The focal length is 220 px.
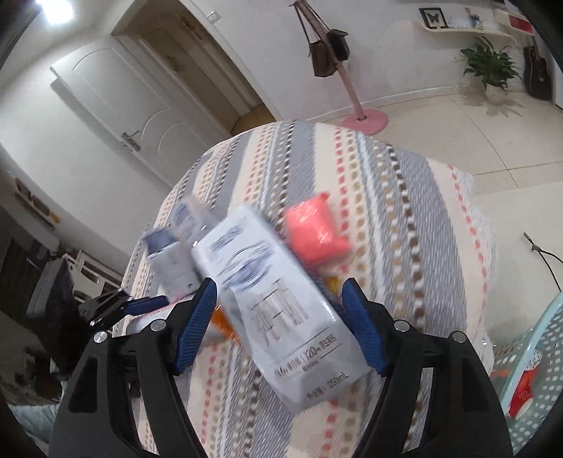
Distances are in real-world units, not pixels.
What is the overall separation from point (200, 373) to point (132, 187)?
1.533 metres

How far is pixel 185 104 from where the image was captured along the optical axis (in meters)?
1.716

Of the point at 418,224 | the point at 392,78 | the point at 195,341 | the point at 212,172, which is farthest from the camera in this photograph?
the point at 392,78

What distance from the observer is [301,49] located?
1.099 m

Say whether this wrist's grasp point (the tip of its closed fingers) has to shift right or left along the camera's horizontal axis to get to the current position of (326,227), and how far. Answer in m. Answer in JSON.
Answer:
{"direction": "right", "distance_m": 0.032}

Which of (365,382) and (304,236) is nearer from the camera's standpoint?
(365,382)

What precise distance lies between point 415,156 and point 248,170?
217 millimetres

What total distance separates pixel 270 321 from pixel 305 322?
0.020 meters

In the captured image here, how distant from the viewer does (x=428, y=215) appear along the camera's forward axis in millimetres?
138

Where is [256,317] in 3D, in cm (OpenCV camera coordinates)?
(-1.4, 4.9, 11.4)

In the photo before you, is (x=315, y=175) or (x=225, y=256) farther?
(x=315, y=175)

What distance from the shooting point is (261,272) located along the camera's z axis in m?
0.124

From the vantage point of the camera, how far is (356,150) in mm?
204

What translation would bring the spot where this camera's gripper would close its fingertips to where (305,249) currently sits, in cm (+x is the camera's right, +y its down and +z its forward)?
(1.7, -2.1, 3.4)

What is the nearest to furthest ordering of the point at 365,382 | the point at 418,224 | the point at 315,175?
the point at 365,382, the point at 418,224, the point at 315,175

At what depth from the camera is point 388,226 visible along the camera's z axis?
0.499 ft

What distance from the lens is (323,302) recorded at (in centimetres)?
10.6

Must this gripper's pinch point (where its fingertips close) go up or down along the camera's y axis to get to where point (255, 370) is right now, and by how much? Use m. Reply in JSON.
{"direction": "down", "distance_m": 0.081}

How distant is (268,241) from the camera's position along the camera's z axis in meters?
0.131

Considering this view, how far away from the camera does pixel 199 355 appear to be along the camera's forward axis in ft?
0.613

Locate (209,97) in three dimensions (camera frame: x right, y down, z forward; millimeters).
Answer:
(-941, -1723, 2360)

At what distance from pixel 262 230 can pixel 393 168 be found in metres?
0.132

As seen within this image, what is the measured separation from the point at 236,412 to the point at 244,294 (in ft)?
0.404

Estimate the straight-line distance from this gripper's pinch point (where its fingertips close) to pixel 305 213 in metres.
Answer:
0.069

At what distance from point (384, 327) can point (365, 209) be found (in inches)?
4.60

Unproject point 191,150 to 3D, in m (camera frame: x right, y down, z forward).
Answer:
(-0.790, -0.697, 1.717)
